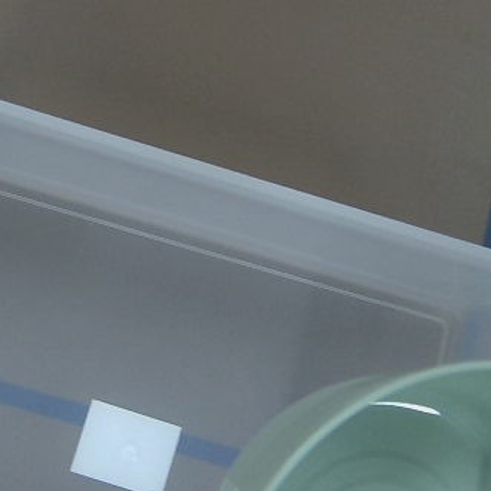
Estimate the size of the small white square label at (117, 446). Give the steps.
Actual size ≈ 4.5 cm
Edges: (82, 435), (171, 463)
Size in pixels = √((171 - 82)² + (463 - 435)²) = 93 px
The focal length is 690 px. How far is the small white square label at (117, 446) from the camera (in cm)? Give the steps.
Depth = focal length × actual size / size in pixels = 690 × 4.5 / 93 = 33.4 cm
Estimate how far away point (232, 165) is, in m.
0.35
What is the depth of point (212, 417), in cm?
33.8
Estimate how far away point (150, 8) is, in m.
0.35
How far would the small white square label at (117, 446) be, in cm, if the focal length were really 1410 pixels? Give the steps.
Depth = focal length × actual size / size in pixels = 1410 × 4.5 / 93 = 68.2 cm
